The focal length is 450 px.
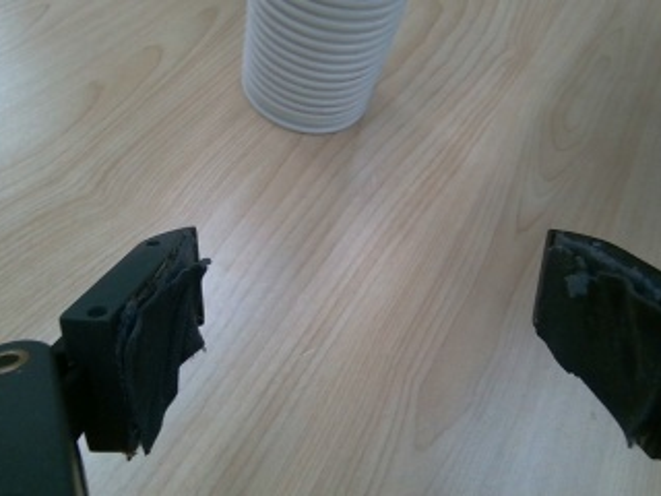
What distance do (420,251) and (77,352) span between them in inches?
6.96

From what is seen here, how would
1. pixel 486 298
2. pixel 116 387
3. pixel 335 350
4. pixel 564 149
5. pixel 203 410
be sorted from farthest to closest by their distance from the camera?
pixel 564 149 > pixel 486 298 > pixel 335 350 > pixel 203 410 > pixel 116 387

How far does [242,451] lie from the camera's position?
0.536ft

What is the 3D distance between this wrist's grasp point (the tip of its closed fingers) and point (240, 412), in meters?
0.09

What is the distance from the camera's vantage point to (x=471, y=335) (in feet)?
0.68

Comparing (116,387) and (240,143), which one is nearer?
(116,387)

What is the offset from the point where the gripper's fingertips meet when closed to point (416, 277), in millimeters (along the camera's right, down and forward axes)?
(33, 7, 101)

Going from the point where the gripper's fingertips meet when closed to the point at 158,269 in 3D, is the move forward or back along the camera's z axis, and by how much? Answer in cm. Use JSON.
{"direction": "back", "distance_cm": 3.4}

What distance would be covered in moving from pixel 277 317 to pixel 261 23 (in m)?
0.13

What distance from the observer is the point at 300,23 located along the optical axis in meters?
0.19

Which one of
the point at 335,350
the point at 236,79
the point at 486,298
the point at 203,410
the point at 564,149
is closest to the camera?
the point at 203,410

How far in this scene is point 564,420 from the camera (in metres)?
0.20

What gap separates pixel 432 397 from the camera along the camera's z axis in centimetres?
18.8

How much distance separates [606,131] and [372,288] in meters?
0.21

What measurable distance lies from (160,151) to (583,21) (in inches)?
13.65

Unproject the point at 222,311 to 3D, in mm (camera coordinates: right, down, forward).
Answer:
(-45, 26, 187)

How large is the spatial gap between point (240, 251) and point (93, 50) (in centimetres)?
14.3

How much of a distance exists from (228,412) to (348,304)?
2.64 inches

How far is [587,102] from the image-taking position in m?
0.31

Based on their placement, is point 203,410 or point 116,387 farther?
point 203,410

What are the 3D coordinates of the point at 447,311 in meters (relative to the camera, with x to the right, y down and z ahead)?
(0.054, 0.029, 0.209)

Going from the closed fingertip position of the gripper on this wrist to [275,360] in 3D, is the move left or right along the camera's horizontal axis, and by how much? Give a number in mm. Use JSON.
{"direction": "left", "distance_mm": 30}

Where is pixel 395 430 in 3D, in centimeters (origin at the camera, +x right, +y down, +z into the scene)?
(2.6, 7.3, 17.9)

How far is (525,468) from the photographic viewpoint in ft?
0.60

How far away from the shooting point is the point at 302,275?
202mm

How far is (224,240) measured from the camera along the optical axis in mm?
202
